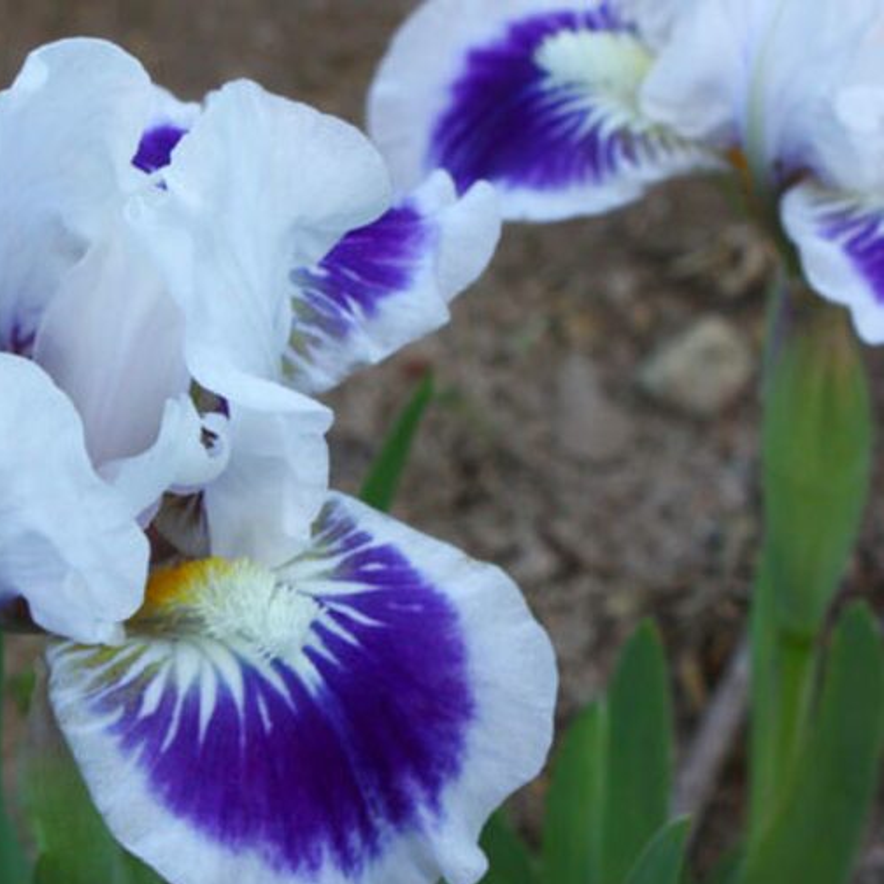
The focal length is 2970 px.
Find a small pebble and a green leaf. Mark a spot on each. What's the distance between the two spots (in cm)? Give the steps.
Small pebble: pixel (700, 369), depth ≈ 41.5 cm
Green leaf: pixel (637, 756), depth ≈ 28.7 cm
Difference in the image plane ≈ 5.2 cm
Depth difference = 41.5 - 28.7 = 12.8 cm
Distance = sqrt(difference in the image plane^2 + depth difference^2) = sqrt(5.2^2 + 12.8^2) = 13.8 cm
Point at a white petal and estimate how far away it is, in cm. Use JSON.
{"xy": [314, 725], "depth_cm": 20.6}
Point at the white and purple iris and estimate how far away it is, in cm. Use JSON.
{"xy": [111, 483], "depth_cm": 21.3}
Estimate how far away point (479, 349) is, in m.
0.425
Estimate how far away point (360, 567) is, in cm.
21.6
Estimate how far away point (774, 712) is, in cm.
29.6
